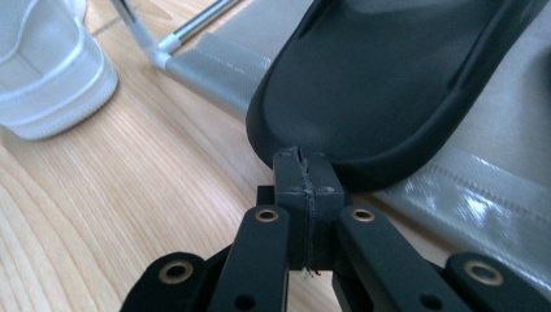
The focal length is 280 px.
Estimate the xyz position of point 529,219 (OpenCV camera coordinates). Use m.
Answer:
(0.104, 0.025, 0.114)

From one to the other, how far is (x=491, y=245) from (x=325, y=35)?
119 mm

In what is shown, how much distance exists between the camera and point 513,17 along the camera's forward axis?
4.42 inches

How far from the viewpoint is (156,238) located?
0.465ft

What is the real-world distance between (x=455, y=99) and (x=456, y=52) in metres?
0.024

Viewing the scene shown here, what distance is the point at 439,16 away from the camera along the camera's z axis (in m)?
0.132

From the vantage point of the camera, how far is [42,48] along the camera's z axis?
15.9 centimetres

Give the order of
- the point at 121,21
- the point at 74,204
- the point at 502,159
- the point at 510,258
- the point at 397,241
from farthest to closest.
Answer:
1. the point at 121,21
2. the point at 74,204
3. the point at 502,159
4. the point at 510,258
5. the point at 397,241

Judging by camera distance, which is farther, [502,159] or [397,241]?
[502,159]

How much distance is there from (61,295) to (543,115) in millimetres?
250

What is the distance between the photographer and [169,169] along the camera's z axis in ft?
0.534

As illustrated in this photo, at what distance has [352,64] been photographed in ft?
0.430

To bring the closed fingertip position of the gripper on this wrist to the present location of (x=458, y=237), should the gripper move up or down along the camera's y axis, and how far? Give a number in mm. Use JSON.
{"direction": "down", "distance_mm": 25}

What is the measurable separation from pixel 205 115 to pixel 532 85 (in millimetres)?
184

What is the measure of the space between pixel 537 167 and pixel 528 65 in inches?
2.65

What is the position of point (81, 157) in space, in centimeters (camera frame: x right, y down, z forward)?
(-12.4, 0.1, 18.0)

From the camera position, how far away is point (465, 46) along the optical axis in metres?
0.121

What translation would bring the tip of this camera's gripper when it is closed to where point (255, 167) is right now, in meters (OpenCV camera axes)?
(-0.019, -0.003, 0.042)

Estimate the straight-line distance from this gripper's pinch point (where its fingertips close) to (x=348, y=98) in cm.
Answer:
4.1

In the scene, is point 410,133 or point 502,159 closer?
point 410,133

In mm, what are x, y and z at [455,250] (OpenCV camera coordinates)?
(76, 39, 117)

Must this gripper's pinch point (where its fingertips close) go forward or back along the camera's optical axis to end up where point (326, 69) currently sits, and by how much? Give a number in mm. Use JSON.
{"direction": "forward", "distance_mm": 19}

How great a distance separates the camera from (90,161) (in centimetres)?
17.6

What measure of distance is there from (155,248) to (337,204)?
104 millimetres

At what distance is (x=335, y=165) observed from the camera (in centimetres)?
10.7

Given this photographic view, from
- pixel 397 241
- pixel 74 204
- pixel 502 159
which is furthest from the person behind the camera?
pixel 74 204

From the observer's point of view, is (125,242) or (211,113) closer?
(125,242)
